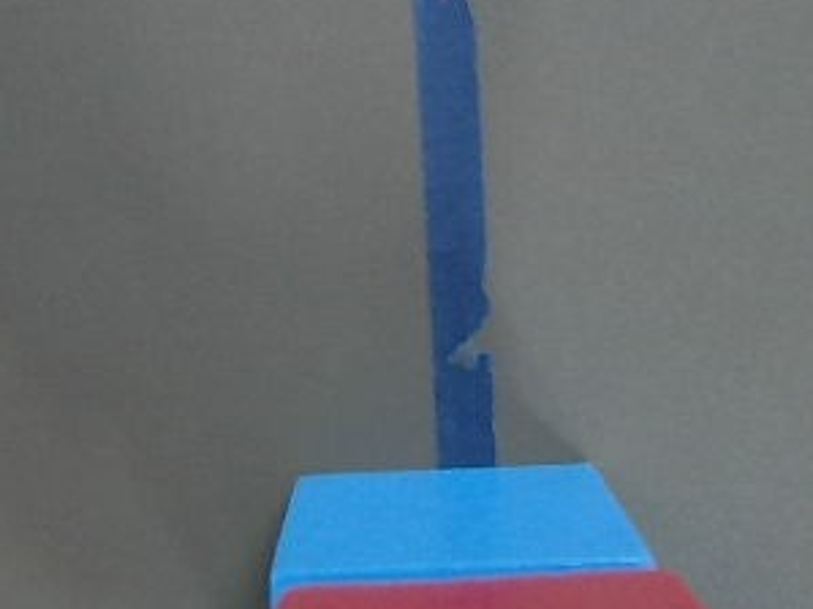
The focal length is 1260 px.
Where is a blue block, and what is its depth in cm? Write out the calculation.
Location: (422, 526)
Edges: (279, 543), (622, 508)
Size in pixels = √((622 − 279)² + (543 − 508)²) = 345 px
Real size ≈ 5.0 cm
Depth = focal length × real size / size in pixels = 1260 × 5.0 / 345 = 18.3 cm
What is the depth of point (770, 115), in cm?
20.8
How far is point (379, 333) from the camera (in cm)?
20.9
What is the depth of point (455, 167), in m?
0.21
